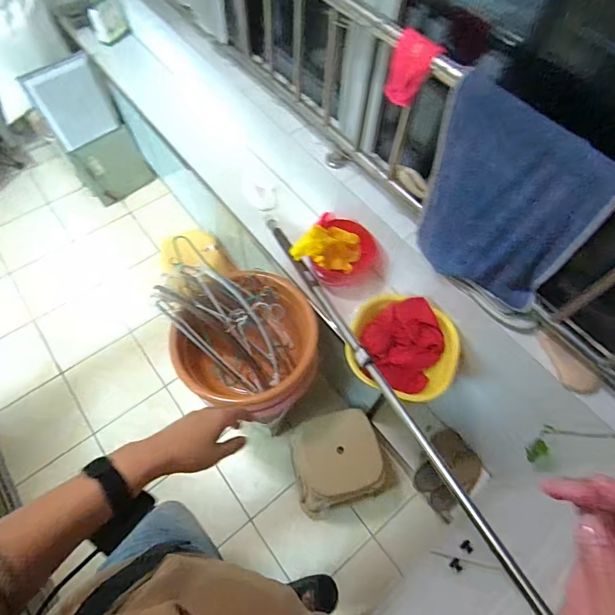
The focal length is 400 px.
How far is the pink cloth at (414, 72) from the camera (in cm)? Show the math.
Edge pixels: (426, 37), (387, 99)
Actual size ≈ 14.1 cm
Apparent size = √((426 - 387)² + (99 - 37)²) = 73 px
Depth = focal length × actual size / apparent size = 400 × 14.1 / 73 = 77.3 cm
